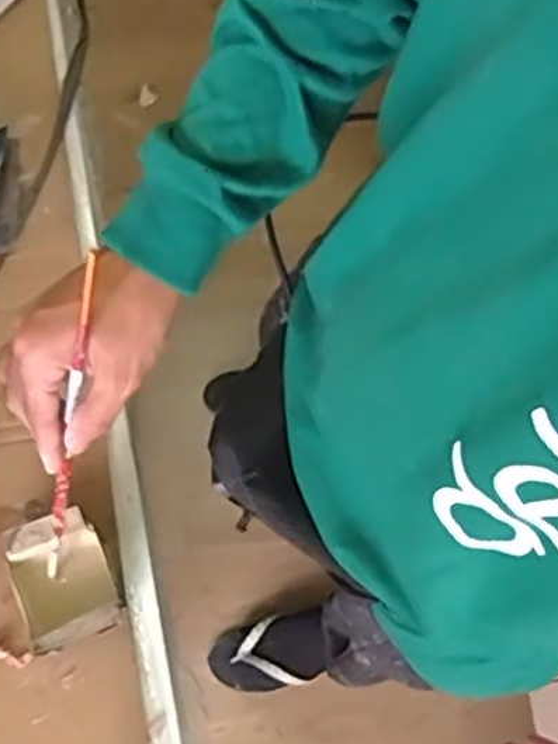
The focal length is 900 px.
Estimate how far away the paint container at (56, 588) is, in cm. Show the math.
Edge pixels: (40, 517), (83, 640)
True size ≈ 9.6 cm
Apparent size = √((83 - 40)² + (640 - 517)²) = 130 px
Depth = focal length · true size / apparent size = 900 · 9.6 / 130 = 66.5 cm
